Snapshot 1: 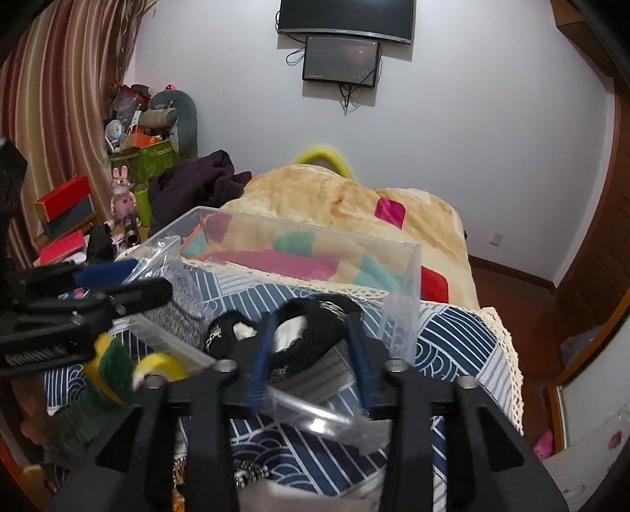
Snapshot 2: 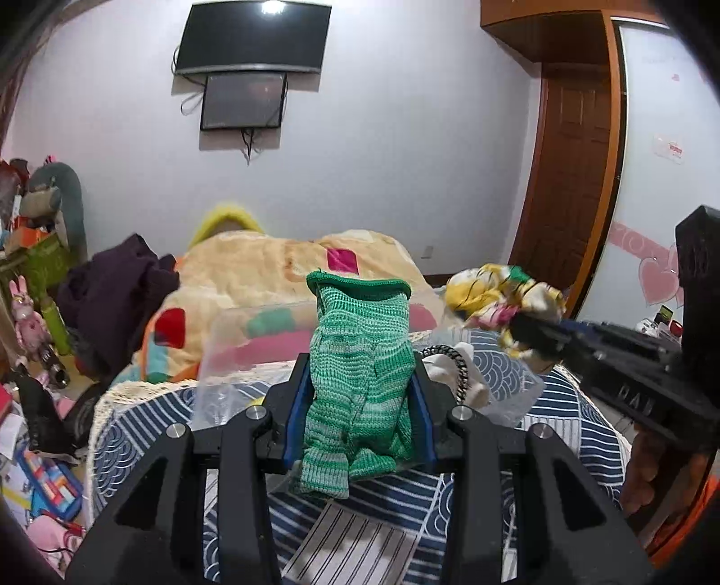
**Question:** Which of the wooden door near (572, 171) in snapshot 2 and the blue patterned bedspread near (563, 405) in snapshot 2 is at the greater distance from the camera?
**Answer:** The wooden door lies farther out.

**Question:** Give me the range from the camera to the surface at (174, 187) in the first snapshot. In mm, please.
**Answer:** About 624 mm.

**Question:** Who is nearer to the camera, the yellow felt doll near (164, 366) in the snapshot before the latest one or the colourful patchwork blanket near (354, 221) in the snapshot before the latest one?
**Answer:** The yellow felt doll, I think.

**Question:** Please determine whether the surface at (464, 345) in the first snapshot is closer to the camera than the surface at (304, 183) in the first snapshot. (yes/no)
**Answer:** yes

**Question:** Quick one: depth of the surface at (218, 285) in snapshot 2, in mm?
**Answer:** I'd say 588 mm.

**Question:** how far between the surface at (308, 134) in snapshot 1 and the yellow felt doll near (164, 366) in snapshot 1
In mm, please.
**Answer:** About 1423 mm.

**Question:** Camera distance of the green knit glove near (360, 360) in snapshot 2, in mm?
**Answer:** Depth: 106 mm.

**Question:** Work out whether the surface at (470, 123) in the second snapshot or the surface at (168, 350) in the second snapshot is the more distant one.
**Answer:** The surface at (470, 123) in the second snapshot is further.

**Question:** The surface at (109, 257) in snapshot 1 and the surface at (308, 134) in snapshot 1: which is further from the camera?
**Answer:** The surface at (308, 134) in snapshot 1 sits farther back.

